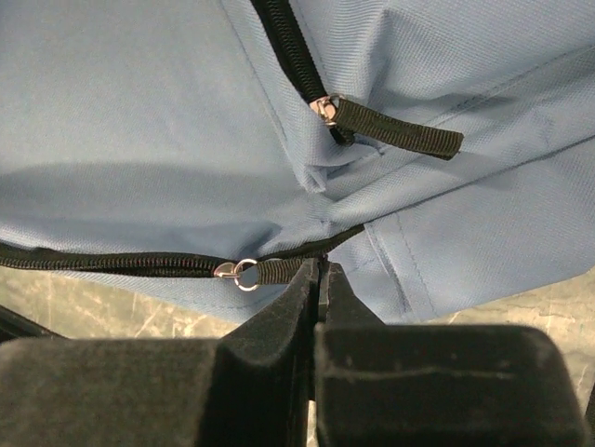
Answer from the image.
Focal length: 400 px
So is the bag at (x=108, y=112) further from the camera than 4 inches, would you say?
Yes.
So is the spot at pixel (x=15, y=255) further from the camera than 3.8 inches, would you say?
Yes.
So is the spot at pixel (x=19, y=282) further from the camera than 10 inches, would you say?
Yes.
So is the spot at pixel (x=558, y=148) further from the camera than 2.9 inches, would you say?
Yes.
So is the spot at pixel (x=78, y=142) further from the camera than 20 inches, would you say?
No.
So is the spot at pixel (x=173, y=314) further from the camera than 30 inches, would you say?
No.
